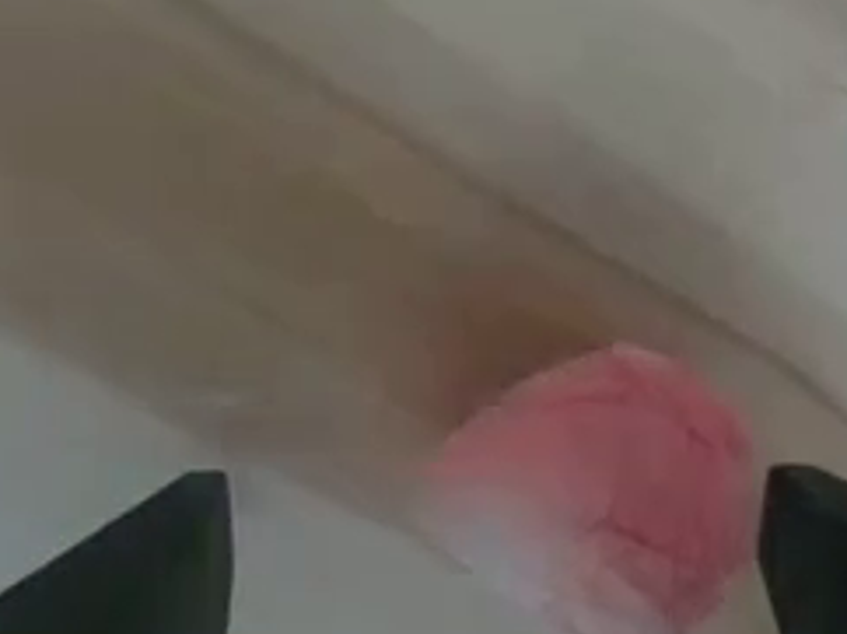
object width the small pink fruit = 1.1 in
